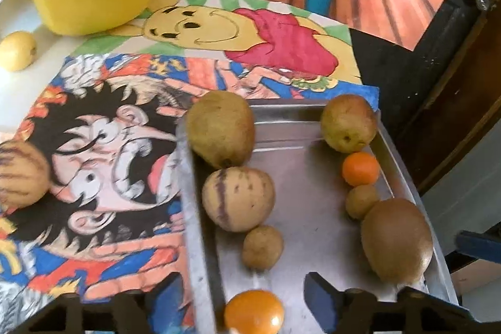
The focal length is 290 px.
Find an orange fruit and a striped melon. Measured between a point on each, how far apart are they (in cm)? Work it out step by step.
Orange fruit: pixel (254, 316), depth ≈ 15.8 cm
Striped melon: pixel (237, 199), depth ≈ 17.7 cm
Gap across the image ≈ 6.7 cm
Depth gap = 17.7 − 15.8 = 1.9 cm
Distance = √(gap across the image² + depth gap²) = √(6.7² + 1.9²) = 7.0 cm
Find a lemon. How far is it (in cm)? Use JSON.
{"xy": [16, 50], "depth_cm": 23.7}
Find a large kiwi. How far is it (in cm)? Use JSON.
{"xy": [396, 240], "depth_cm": 18.2}
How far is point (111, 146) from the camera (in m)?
0.234
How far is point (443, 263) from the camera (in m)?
0.207
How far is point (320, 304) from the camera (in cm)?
11.1
